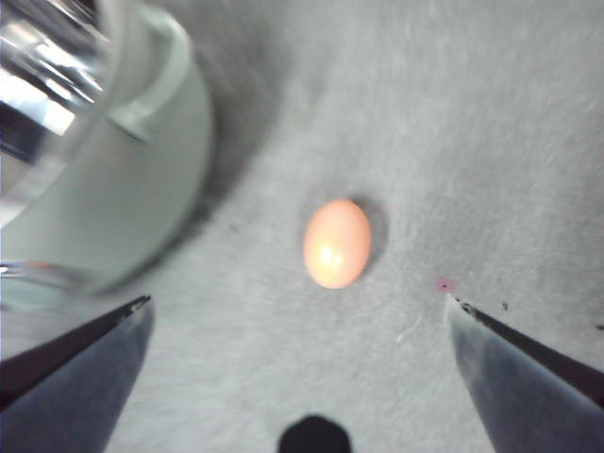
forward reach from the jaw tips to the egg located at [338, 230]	13.4 cm
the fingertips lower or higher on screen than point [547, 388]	higher
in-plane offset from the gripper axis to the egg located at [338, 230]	1.9 cm to the right; 2.8 cm down
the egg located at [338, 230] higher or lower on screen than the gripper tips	higher
